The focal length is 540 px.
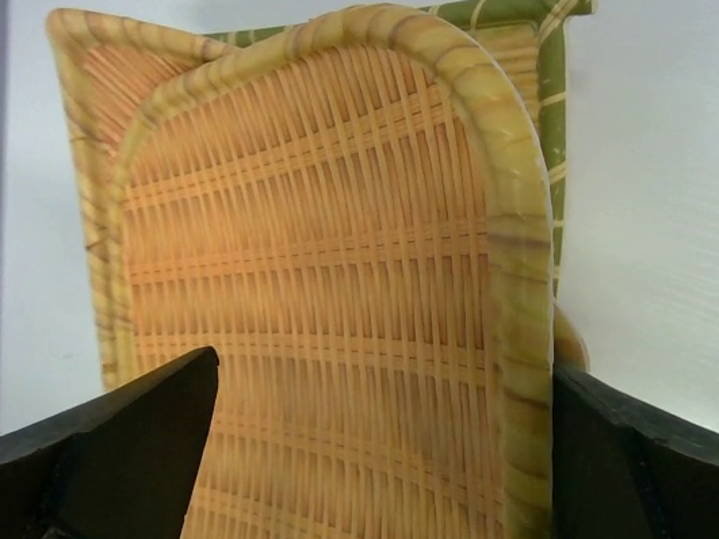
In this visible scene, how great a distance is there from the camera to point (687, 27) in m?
0.179

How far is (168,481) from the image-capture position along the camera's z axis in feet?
0.380

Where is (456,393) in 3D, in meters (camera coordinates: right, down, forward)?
(0.026, 0.033, 0.141)

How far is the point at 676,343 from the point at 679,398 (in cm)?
2.1

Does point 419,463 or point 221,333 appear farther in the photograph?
point 221,333

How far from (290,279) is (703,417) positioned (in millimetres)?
157

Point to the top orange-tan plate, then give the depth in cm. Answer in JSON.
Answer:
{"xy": [329, 230], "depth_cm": 17.0}

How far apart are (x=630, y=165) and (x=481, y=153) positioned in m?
0.104

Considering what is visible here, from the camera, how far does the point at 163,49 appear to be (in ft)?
0.628

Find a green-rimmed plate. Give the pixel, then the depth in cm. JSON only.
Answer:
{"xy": [551, 81], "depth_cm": 15.6}

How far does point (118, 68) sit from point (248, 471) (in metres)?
0.156

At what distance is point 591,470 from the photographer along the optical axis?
9.4 cm

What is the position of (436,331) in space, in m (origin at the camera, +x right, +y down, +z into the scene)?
(0.021, 0.017, 0.145)

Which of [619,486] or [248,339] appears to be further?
[248,339]

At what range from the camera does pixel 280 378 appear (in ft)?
0.617

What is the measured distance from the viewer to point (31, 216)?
41.4 centimetres

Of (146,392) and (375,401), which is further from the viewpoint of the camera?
(375,401)

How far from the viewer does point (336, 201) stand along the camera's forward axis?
0.167 metres

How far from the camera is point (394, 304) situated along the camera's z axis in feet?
0.510
